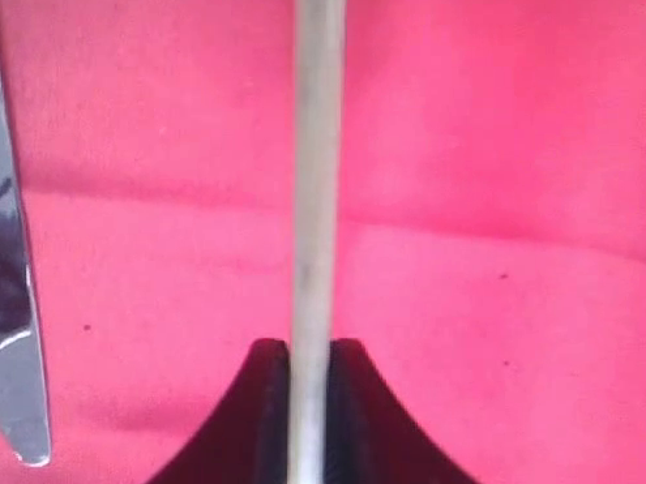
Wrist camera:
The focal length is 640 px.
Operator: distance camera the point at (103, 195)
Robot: In camera coordinates, the point at (103, 195) has a depth of 145 millimeters.
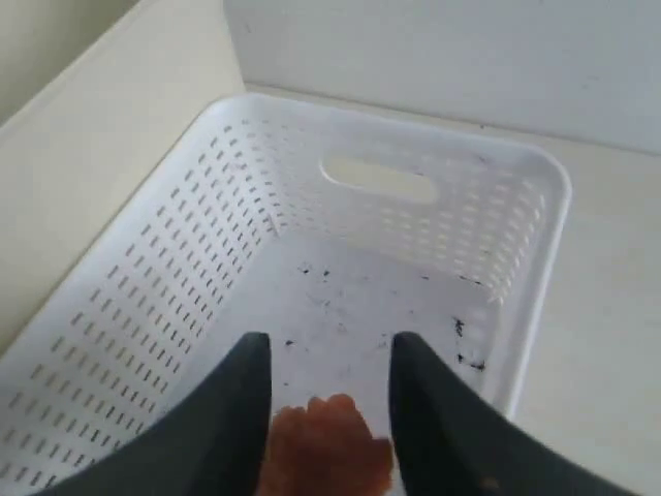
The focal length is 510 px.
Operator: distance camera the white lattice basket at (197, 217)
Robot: In camera coordinates, the white lattice basket at (197, 217) has a depth of 221 millimeters.
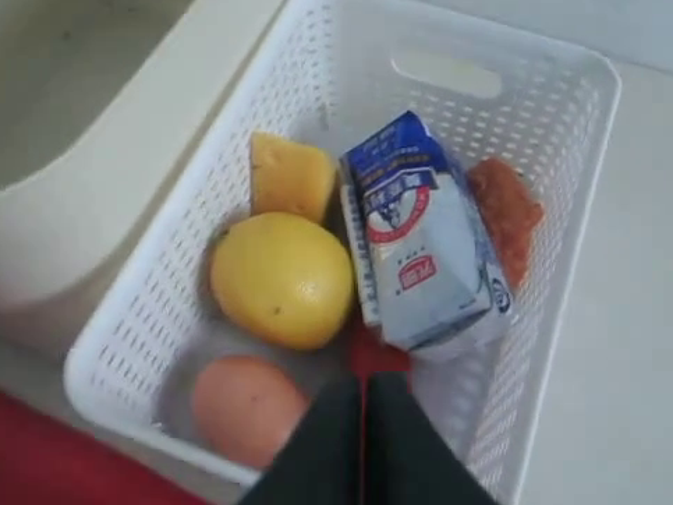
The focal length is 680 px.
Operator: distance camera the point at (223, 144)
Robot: In camera coordinates, the point at (223, 144) has a depth of 275 millimeters.
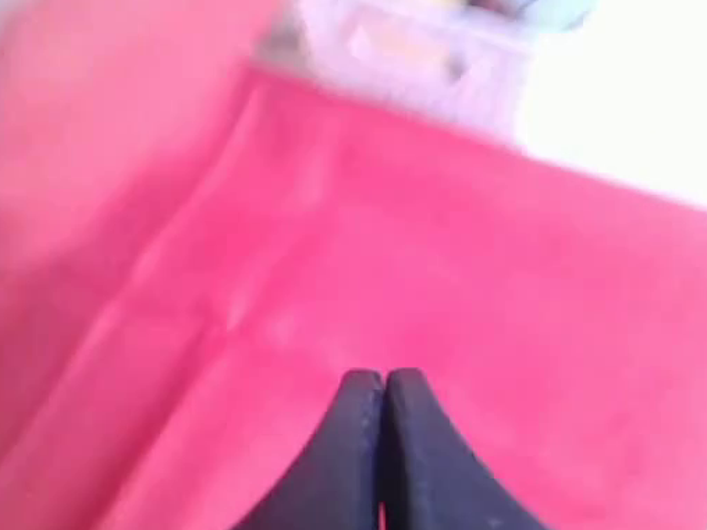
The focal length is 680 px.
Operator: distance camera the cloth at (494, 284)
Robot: In camera coordinates, the cloth at (494, 284) has a depth of 302 millimeters.
